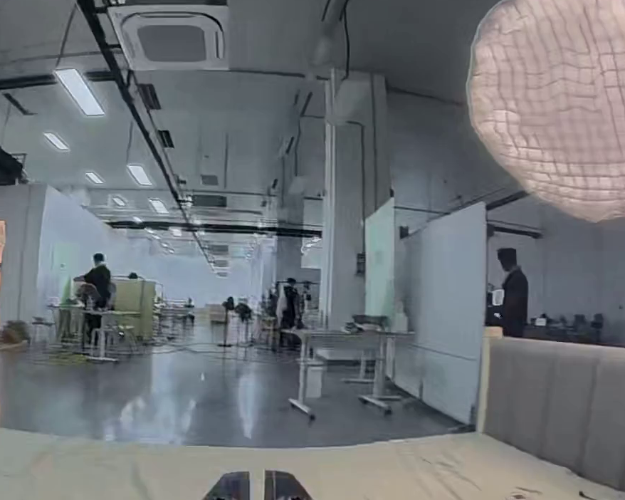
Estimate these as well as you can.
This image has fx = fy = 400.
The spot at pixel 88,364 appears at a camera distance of 4682 mm.
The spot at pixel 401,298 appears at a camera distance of 4496 mm.
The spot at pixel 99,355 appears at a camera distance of 5240 mm.
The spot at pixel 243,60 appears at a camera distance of 6582 mm.
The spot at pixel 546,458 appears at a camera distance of 978 mm.
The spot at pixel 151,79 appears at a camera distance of 6914 mm.
